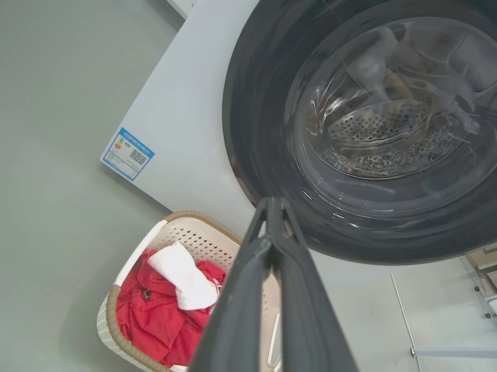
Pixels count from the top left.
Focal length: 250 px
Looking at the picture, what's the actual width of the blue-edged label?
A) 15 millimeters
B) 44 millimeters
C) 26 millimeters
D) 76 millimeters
D

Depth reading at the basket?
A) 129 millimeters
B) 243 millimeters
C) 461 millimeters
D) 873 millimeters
C

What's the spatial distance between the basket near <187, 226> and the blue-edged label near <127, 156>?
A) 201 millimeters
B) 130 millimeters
A

